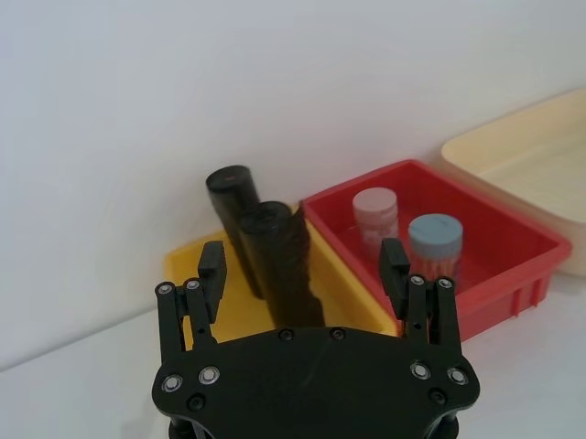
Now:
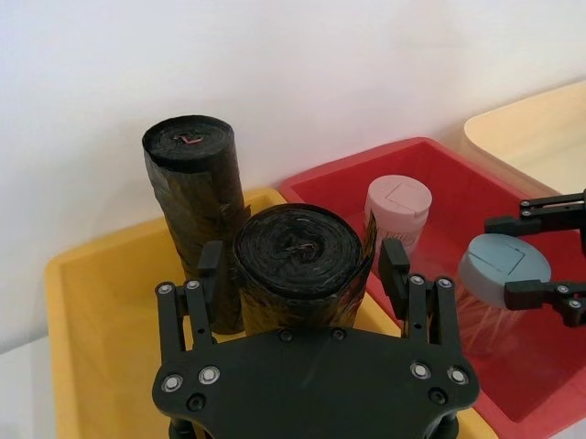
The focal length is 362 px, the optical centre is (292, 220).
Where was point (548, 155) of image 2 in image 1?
[547, 160]
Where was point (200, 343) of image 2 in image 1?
on the gripper
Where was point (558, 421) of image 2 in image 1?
hidden
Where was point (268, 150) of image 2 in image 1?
[288, 180]
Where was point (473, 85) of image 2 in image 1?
[450, 115]
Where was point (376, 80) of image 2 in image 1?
[358, 126]
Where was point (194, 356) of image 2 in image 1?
on the gripper
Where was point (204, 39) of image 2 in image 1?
[237, 124]
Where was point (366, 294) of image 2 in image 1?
[340, 260]
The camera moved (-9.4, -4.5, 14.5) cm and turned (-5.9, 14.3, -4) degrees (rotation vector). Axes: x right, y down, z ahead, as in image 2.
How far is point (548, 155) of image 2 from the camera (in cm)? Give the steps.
Same point in image 1: (547, 160)
Lens distortion: small
Without the rotation = (547, 160) rotated by (5.9, -14.3, 4) degrees = (437, 144)
Shift in x = 437 - 548 = -111 px
Pixels from centre = 437 - 292 = 145 px
Depth = (focal length * move right - pixels from centre * move ahead) / shift = (362 * (-9.4) - 145 * 14.5) / (-111) = (-3402.8 - 2102.5) / (-111) = -5505.3 / (-111) = 49.6 cm
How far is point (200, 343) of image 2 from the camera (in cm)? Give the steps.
Same point in image 1: it moves with the camera, so can't triangulate
Estimated depth: about 12.2 cm
